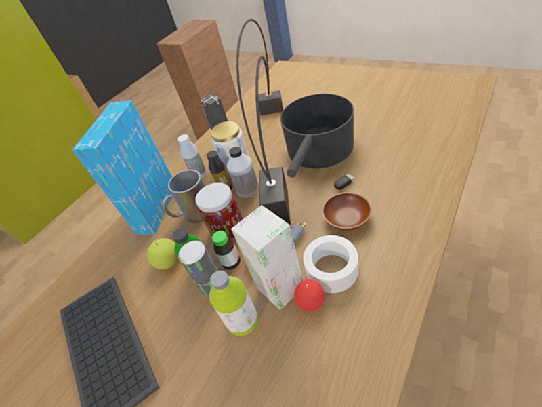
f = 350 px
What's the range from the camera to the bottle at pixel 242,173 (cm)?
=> 87.4 cm
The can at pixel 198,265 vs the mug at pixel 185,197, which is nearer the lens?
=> the can
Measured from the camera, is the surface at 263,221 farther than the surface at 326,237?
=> no
